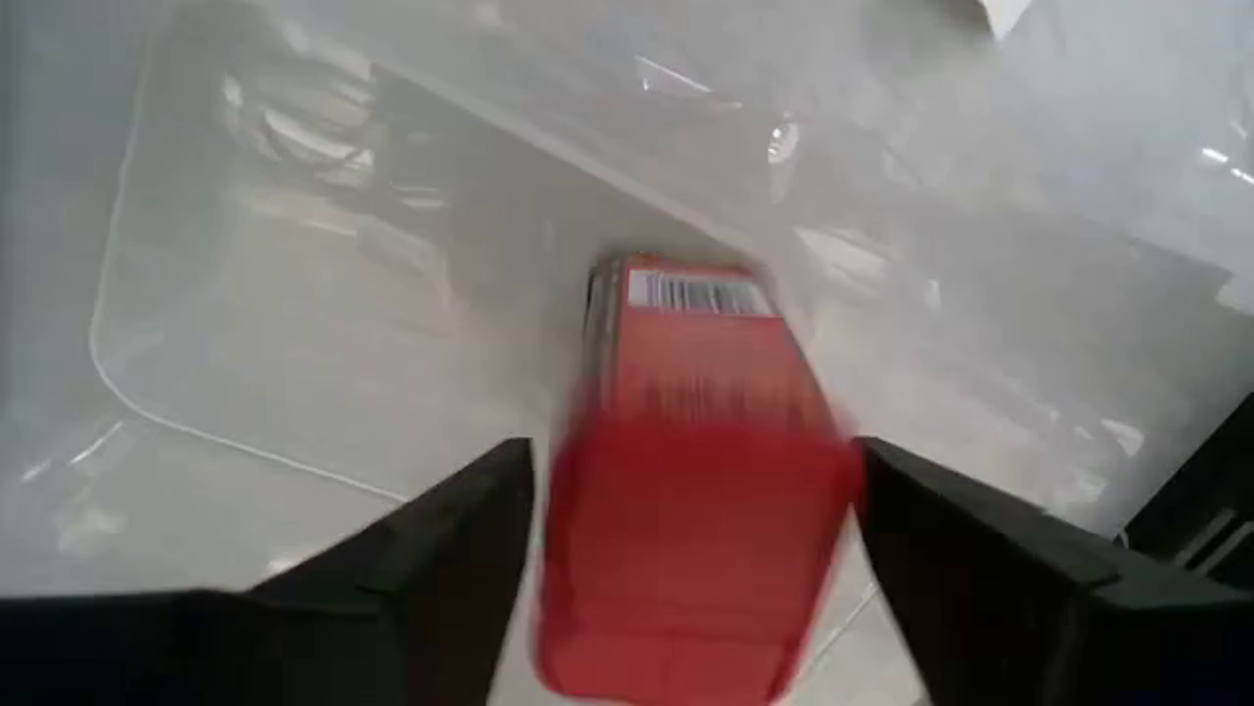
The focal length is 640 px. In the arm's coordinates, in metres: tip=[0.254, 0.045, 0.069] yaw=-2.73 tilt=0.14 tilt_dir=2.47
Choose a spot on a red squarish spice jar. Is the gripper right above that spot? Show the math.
Red squarish spice jar: pixel (690, 471)
Spot straight below the gripper: (699, 463)
Error right in the picture ≈ -0.004 m
Error up in the picture ≈ 0.009 m
Picture right, in the arm's axes = (cos(yaw), sin(yaw)) = (cos(-2.73), sin(-2.73)) = (-0.916, -0.400)
Picture up, in the arm's axes = (-sin(yaw), cos(yaw)) = (0.400, -0.916)
Move = error right × picture right + error up × picture up = -0.004 × (-0.916, -0.400) + 0.009 × (0.400, -0.916) = (0.007, -0.007) m
Goal = tip + move = (0.254, 0.045) + (0.007, -0.007) = (0.261, 0.038) m
Length of the move = √(0.007² + (-0.007)²) = 0.010 m
Lined up (within 0.02 m)? 0.010 < 0.02, so yes
